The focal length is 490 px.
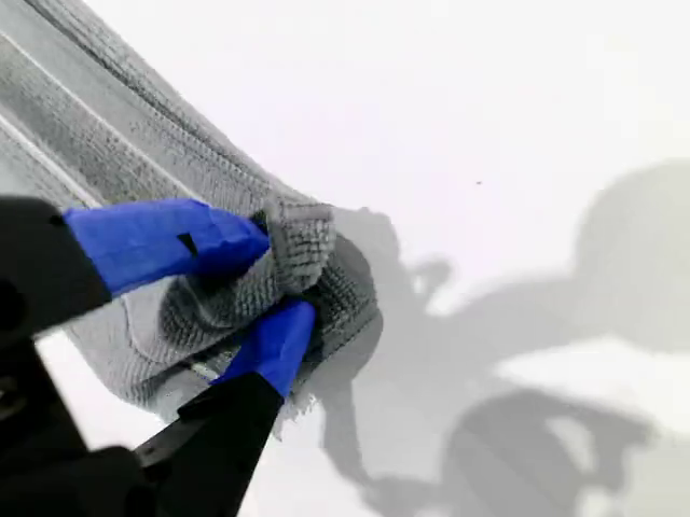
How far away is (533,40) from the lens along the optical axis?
124mm

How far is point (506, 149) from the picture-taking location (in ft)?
0.44

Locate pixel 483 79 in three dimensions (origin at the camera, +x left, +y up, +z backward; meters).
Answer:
(-0.036, 0.048, -0.130)

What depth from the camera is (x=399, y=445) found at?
16.9cm

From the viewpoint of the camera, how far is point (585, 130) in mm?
126

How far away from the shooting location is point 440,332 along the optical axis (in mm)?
155

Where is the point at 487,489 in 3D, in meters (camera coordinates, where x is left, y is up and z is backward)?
(-0.046, -0.076, -0.161)

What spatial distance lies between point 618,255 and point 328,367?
0.322 feet

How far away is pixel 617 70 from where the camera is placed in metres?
0.12

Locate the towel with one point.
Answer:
[107, 151]

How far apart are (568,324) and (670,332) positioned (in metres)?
0.03

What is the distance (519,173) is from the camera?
0.13m

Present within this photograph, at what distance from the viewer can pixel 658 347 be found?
134 millimetres

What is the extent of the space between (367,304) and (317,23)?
8.6 cm

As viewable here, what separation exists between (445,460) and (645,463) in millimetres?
59
